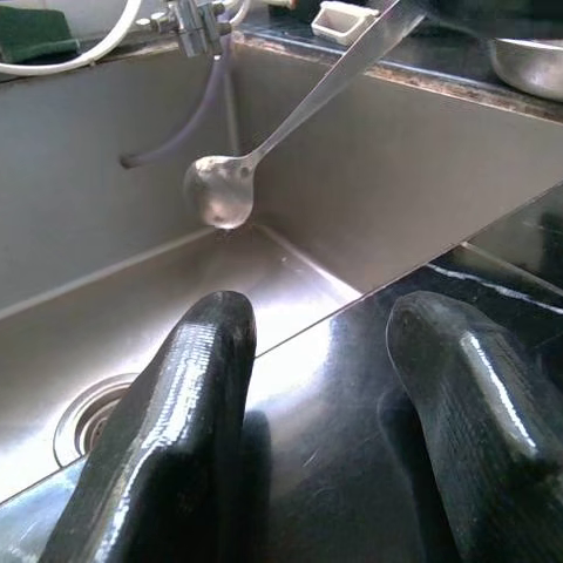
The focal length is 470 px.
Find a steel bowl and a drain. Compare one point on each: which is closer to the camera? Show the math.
Steel bowl: pixel (562, 70), depth ≈ 24.5 cm
Drain: pixel (82, 422), depth ≈ 40.2 cm
Comparison: 24.5 < 40.2
Closer to the camera: steel bowl
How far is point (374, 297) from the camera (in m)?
0.131
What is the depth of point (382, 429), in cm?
9.7
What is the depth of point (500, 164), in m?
0.308
